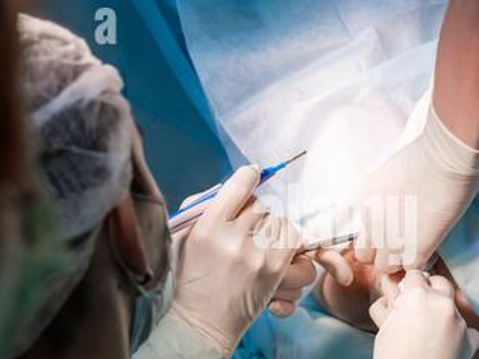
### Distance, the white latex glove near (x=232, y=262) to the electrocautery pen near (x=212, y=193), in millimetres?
That's roughly 59 millimetres.

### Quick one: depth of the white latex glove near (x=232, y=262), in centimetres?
Looks like 101.8 centimetres.

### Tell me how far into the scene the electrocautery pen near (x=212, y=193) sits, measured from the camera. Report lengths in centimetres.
103.6 centimetres or so.

